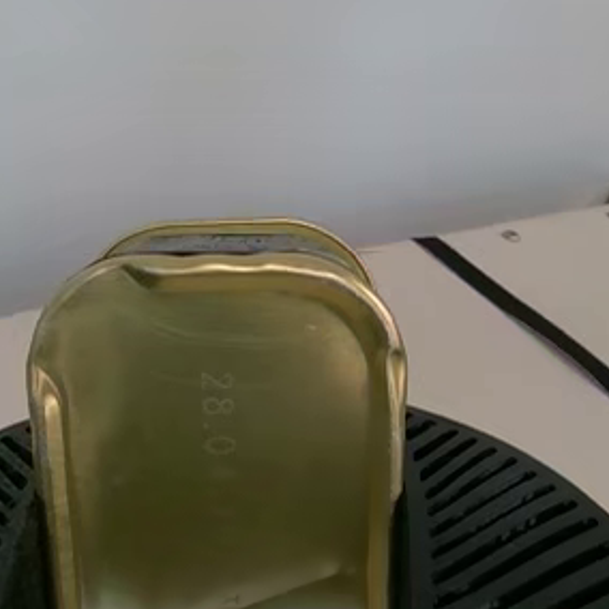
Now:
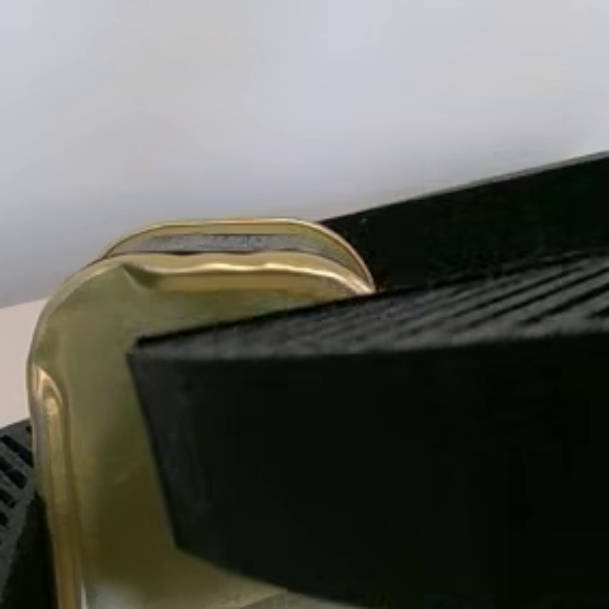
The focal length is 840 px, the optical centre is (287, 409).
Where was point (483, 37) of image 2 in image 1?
[537, 47]
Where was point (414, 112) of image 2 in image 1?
[464, 122]
